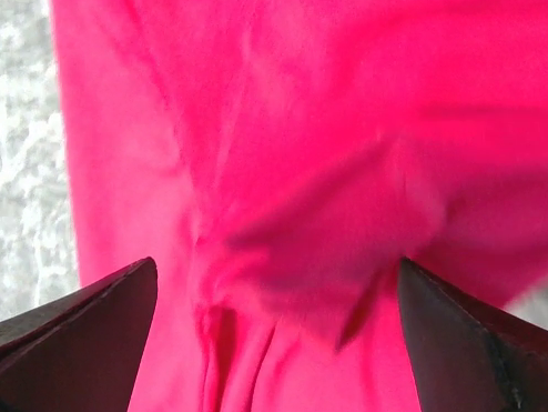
(1) The spot at (403, 206) is less than 0.06 m from camera, true? Write 1 for yes and 0 for no.
Solution: 0
(2) Depth estimate for the spot at (508, 240), please. Give it in m.
Solution: 0.131 m.
(3) Measure the straight-line distance from the spot at (508, 240) to the spot at (43, 183). Give it in m.
Solution: 0.237 m.
(4) Determine whether the spot at (456, 64) is positioned farther from the camera than the spot at (43, 183). Write 1 for yes and 0 for no.
Solution: 0
(5) The spot at (107, 390) to the spot at (403, 206), how far, in m?
Solution: 0.099 m.
(6) Q: distance between the spot at (497, 223) and the spot at (284, 373), in m?
Solution: 0.127 m.
(7) the depth at the spot at (107, 390), in m?
Solution: 0.110 m.
(8) Which of the spot at (497, 223) and the spot at (284, 373) is the camera farther from?
Solution: The spot at (284, 373).
